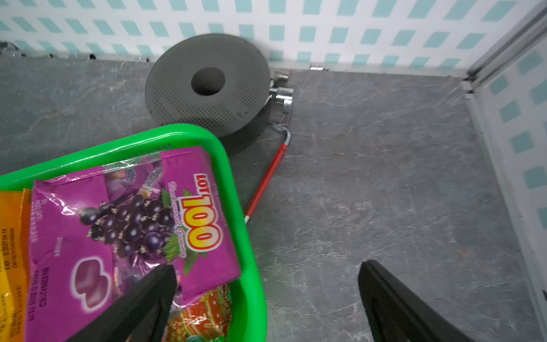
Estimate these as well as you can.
Could you estimate how far the spot at (386, 27) is from the camera in centimetres? Tell me briefly.
It's roughly 35.9cm from the lens.
The thin red rod at (265, 181) vs the spot at (274, 91): is the first one nearer the camera?
Yes.
How far away from the viewer does the spot at (428, 230) sit in centimetres? Tell me briefly.
The depth is 30.1cm.
